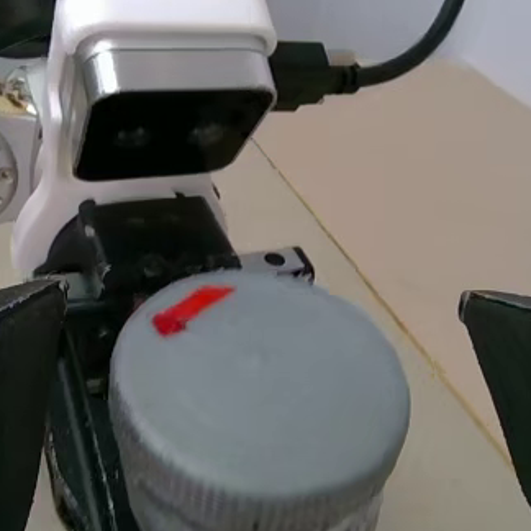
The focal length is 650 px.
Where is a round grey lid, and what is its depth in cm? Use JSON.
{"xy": [263, 413], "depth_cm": 9.1}
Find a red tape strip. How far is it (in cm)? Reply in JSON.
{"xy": [171, 320], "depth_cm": 10.5}
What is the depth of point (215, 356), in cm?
9.8
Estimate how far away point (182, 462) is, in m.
0.084
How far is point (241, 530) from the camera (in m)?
0.084
